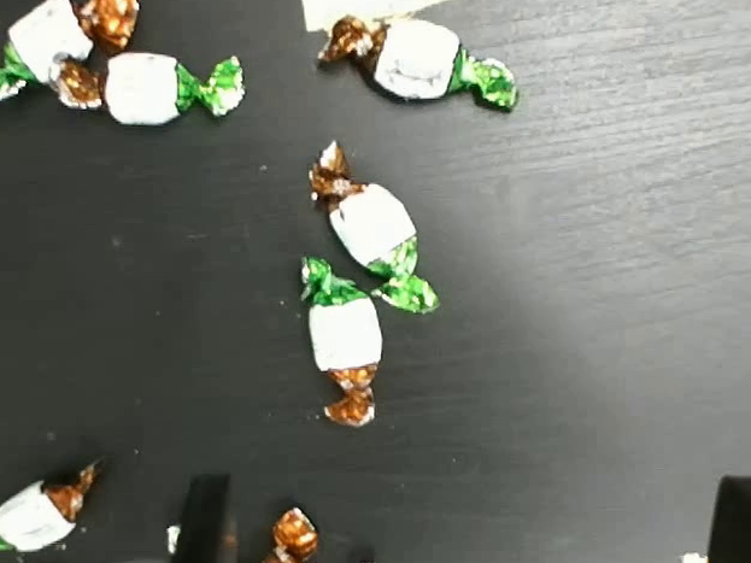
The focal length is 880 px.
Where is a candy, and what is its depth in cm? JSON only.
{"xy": [408, 52], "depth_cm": 26.8}
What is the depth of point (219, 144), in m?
0.289
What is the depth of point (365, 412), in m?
0.296
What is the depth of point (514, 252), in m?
0.287
